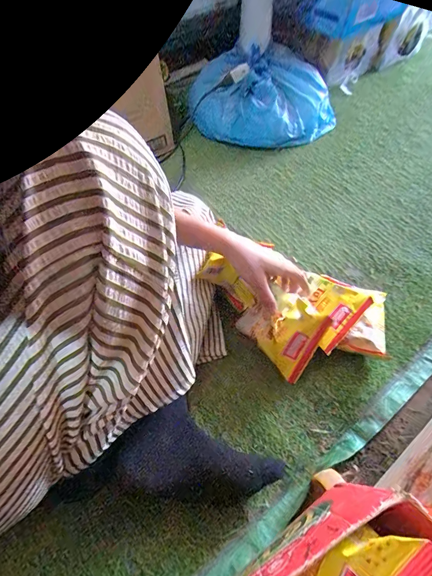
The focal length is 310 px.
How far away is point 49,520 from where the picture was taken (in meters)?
0.40

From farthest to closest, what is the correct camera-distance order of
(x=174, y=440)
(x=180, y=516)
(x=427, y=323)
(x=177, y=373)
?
(x=427, y=323)
(x=174, y=440)
(x=180, y=516)
(x=177, y=373)

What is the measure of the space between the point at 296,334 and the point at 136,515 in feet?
1.04

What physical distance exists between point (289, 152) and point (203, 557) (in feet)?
2.57

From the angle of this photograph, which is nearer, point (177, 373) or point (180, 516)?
point (177, 373)

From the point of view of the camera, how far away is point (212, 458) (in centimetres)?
43.8

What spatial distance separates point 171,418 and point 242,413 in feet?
0.35

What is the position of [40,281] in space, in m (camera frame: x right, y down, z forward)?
(-0.097, -0.003, 0.174)

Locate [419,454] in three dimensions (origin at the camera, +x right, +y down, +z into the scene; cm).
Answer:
(20.6, 16.9, 31.9)

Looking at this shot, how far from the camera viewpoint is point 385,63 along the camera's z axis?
847 millimetres

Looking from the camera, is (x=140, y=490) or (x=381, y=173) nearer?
(x=140, y=490)

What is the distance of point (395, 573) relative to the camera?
17.2cm

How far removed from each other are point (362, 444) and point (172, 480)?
0.27 metres

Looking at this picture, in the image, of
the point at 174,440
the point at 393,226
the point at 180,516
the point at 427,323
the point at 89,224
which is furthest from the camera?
the point at 393,226

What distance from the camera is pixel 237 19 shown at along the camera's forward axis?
0.75 m

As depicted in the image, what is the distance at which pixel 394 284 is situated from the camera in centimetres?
58.8

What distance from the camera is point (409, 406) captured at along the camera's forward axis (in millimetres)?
469

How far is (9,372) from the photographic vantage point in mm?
192

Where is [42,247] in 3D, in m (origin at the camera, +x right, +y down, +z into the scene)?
(-0.095, -0.022, 0.172)

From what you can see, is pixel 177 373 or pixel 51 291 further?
pixel 177 373

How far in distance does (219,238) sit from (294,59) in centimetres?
68.6

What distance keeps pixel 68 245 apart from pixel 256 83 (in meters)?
0.73

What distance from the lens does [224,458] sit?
17.22 inches
